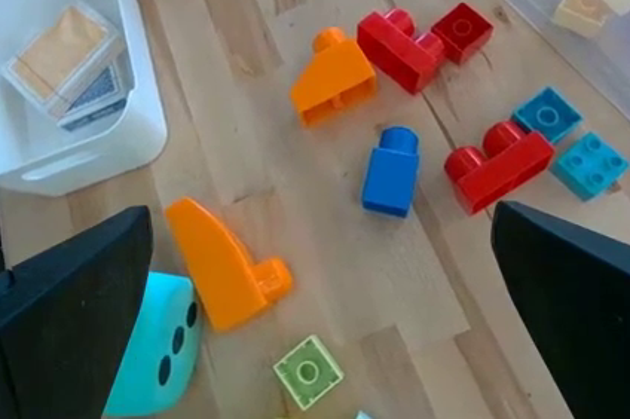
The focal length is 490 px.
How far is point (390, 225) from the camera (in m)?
0.344
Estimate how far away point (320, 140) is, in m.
0.374
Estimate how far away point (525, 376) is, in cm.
29.9
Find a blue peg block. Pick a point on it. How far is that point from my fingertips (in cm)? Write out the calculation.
Where the fingertips would meet: pixel (335, 232), depth ≈ 10.9 cm
Blue peg block: pixel (547, 115), depth ≈ 32.7 cm
Ahead = object depth - fingertip depth = 32.7 - 10.9 = 21.8 cm
Right of the fingertips ≈ 16.5 cm
Down from the fingertips ≈ -4.2 cm
Straight-line distance = √(ahead² + right² + down²) = √(21.8² + 16.5² + (-4.2)²) = 27.7 cm
